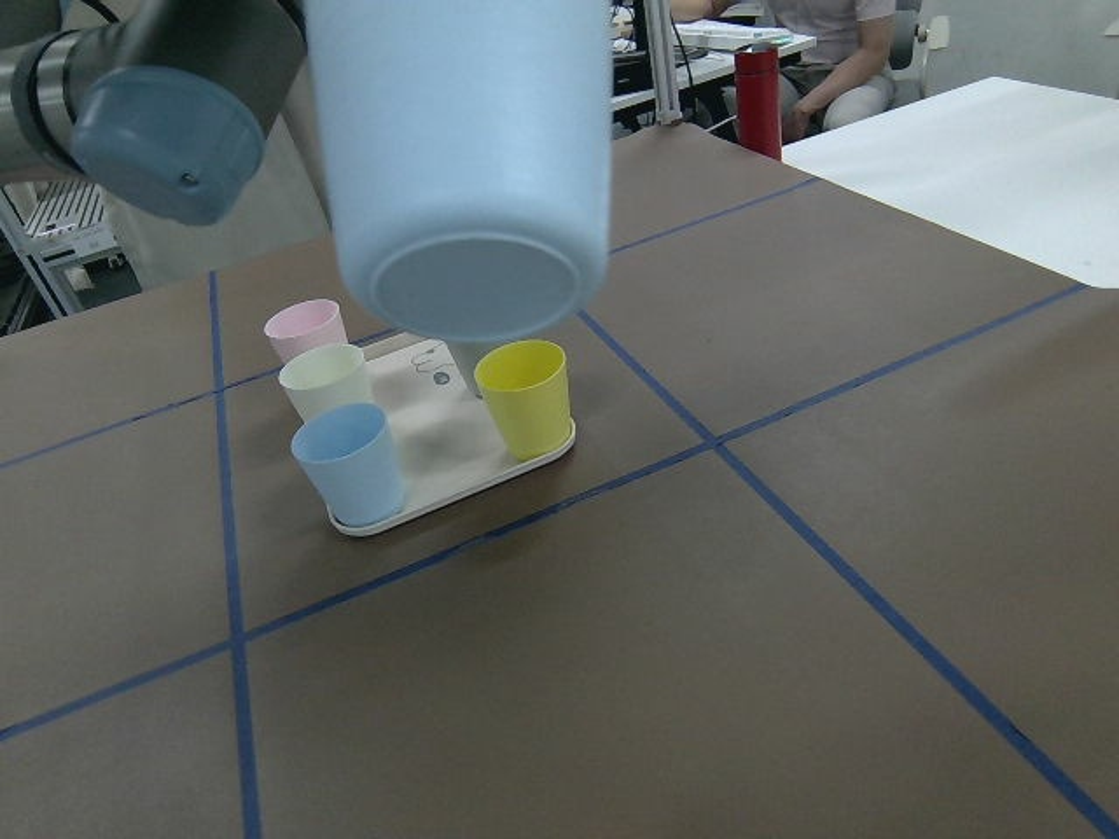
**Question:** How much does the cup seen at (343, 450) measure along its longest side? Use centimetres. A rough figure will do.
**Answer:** 10

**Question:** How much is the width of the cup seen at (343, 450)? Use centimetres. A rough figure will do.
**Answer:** 7

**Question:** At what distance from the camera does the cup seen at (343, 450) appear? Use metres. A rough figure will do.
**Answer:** 0.67

